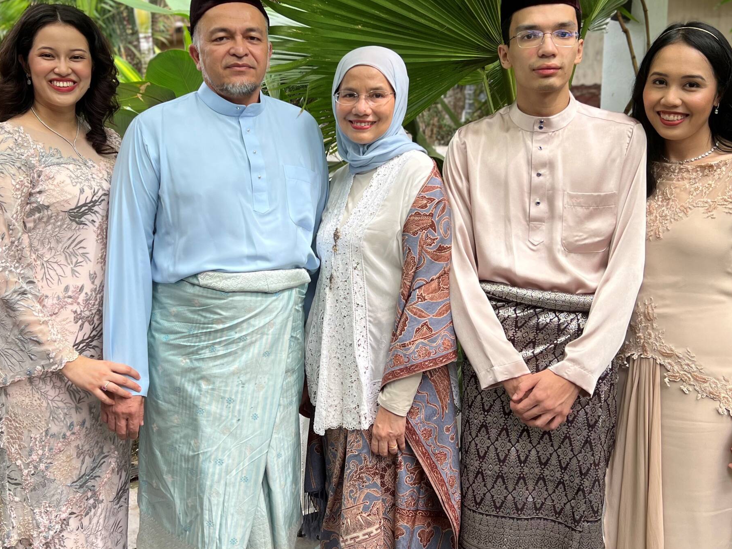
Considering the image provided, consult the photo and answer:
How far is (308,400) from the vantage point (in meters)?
2.25

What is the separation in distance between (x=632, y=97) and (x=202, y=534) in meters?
1.52

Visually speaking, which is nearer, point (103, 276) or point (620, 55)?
point (103, 276)

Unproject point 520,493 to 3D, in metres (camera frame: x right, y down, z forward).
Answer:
(0.36, 0.51, 2.04)

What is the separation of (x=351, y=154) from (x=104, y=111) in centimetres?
66

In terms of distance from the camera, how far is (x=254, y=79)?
2.05 metres

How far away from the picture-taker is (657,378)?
6.76 ft

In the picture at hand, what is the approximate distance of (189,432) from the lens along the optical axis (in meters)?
2.02

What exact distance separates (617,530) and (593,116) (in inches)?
40.5

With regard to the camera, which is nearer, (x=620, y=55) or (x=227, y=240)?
(x=227, y=240)

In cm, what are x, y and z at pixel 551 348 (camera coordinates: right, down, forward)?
(42, 17, 199)

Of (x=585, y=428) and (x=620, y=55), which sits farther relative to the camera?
(x=620, y=55)

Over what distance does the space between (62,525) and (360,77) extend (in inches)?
50.4

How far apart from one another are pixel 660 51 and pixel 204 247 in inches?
46.6

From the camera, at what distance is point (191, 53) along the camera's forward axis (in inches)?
86.3

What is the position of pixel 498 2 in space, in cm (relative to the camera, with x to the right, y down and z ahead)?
(35, -71, 217)

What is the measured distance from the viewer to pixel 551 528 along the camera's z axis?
6.68 ft

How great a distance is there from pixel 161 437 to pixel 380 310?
2.06 feet

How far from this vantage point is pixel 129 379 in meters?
1.95

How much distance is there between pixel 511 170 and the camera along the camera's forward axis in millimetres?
2033

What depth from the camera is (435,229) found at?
1.96m
